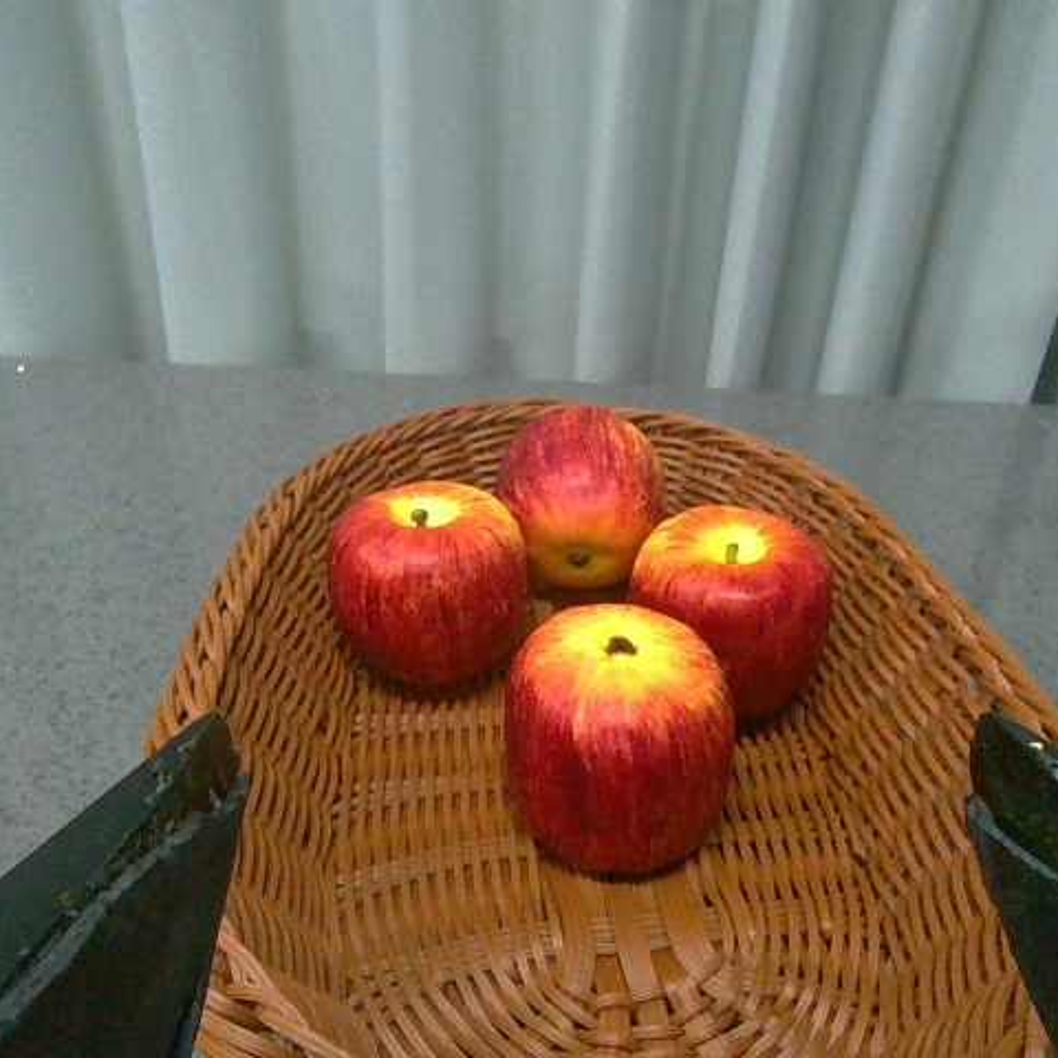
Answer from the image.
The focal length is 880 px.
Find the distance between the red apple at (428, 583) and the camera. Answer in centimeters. 28.4 cm
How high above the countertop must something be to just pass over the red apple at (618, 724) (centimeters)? 7.2 cm
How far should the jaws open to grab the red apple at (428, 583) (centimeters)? 6.8 cm
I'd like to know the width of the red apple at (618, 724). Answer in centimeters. 6.3 cm
